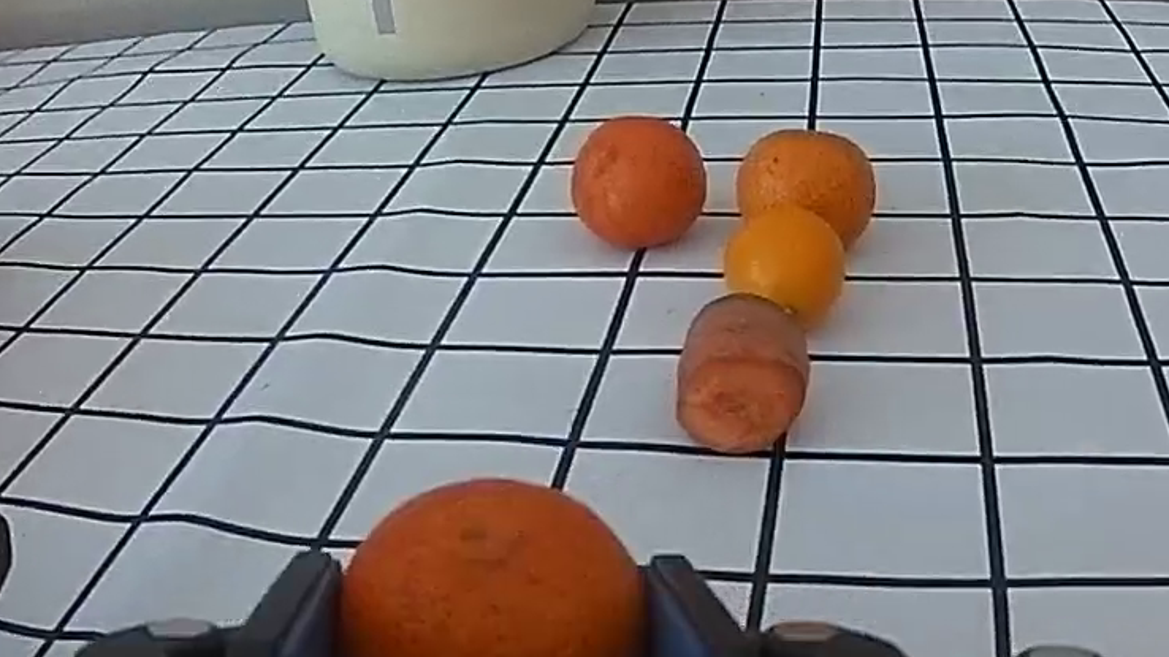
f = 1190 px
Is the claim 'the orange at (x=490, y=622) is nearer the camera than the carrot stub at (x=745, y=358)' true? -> yes
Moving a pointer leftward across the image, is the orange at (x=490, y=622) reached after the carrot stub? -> yes
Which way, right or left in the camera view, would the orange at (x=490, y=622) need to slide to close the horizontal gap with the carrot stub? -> right
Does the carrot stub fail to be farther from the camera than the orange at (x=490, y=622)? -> no
